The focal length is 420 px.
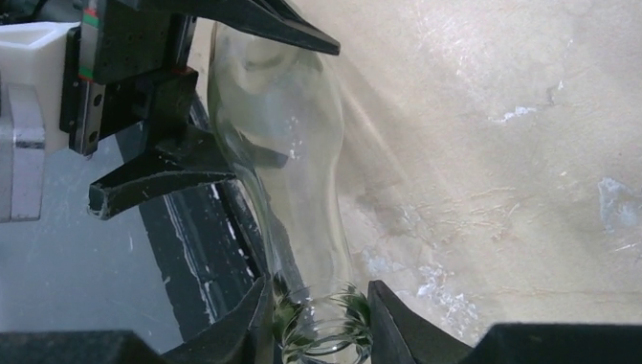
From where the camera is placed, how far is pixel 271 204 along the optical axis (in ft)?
0.58

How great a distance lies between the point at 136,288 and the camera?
0.47 meters

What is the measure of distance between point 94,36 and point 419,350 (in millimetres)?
173

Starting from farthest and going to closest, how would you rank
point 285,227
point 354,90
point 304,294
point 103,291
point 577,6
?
1. point 103,291
2. point 354,90
3. point 577,6
4. point 285,227
5. point 304,294

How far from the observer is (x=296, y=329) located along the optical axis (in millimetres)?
122

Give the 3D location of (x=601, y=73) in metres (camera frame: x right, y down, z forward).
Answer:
(0.172, -0.067, 0.249)

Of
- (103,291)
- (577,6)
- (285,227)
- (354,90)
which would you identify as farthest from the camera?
(103,291)

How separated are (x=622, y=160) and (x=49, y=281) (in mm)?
666

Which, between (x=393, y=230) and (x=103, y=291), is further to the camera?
(x=103, y=291)

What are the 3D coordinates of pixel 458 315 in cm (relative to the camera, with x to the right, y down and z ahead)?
(9.6, 9.3, 28.5)

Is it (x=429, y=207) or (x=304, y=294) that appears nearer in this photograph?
(x=304, y=294)

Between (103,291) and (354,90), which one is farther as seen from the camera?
(103,291)

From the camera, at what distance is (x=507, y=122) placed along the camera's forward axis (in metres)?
0.28

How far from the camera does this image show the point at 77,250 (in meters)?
0.54

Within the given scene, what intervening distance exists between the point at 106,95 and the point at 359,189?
192 millimetres

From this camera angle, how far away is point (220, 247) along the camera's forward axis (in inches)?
16.09

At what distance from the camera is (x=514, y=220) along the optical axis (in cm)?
27.0

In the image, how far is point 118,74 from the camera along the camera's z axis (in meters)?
0.19

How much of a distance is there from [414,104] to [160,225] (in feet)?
0.99

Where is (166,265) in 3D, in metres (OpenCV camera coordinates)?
(-0.165, 0.089, 0.444)

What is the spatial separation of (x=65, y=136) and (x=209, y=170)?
7.7 cm

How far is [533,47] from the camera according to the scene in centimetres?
27.0

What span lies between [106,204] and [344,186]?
0.601 ft
